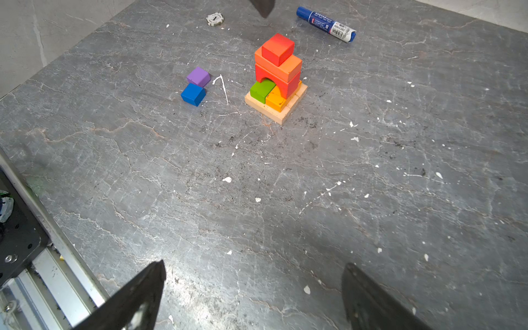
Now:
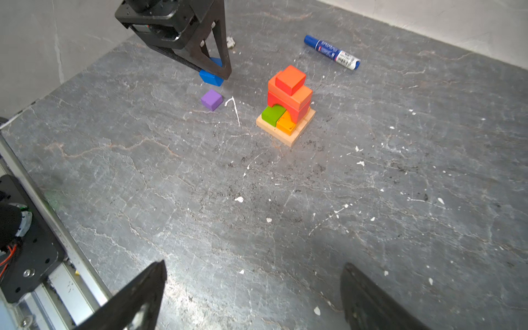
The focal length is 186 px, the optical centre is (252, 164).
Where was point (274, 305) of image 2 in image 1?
[263, 284]
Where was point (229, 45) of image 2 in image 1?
[217, 21]
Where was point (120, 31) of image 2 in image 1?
[104, 11]
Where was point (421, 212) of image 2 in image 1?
[417, 187]
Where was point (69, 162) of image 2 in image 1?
[51, 147]
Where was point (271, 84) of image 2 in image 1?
[258, 55]
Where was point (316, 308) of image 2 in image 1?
[306, 286]
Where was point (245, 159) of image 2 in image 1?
[233, 139]
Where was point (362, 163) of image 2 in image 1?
[356, 139]
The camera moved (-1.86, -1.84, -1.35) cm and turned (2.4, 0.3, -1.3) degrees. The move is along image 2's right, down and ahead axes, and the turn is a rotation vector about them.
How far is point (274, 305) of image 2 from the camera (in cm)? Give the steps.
Same point in image 1: (263, 284)
Lens distortion: small, but non-square pixels can throw off triangulation
Depth ≈ 22.4 cm
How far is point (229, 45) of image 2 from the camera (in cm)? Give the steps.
Same point in image 1: (217, 21)
Lens distortion: small, but non-square pixels can throw off triangulation
Depth ≈ 42.7 cm
